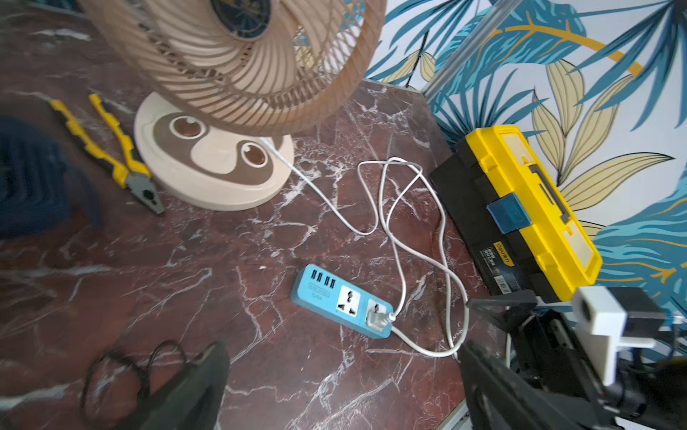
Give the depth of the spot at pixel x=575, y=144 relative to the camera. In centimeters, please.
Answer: 57.2 centimeters
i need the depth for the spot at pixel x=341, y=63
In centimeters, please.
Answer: 23.7 centimeters
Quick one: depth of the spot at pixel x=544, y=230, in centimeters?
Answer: 45.8 centimeters
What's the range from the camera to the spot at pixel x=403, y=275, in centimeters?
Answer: 46.2 centimeters
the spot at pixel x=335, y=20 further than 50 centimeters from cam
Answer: no
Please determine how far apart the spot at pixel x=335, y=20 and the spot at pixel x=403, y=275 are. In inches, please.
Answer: 15.3 inches
